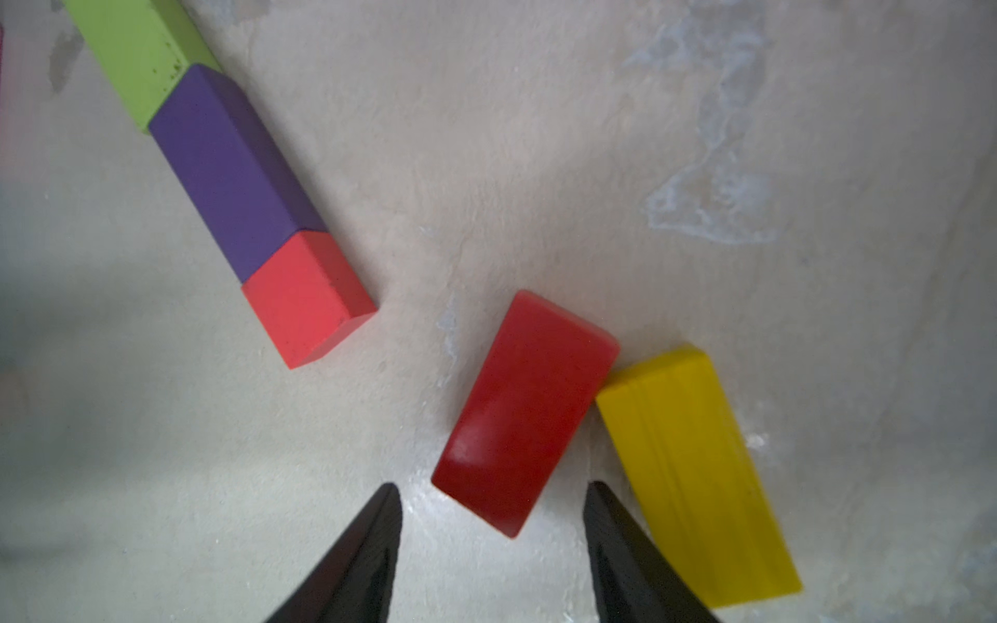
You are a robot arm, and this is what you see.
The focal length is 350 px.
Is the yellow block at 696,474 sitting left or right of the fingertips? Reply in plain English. Easy: right.
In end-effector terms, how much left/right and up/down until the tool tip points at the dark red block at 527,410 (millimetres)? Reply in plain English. Correction is 9 millimetres right and 22 millimetres up.
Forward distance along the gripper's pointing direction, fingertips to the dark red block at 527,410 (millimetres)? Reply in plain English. 12 millimetres from the fingertips.
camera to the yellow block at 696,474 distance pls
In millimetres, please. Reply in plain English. It's roughly 89 millimetres from the lens.
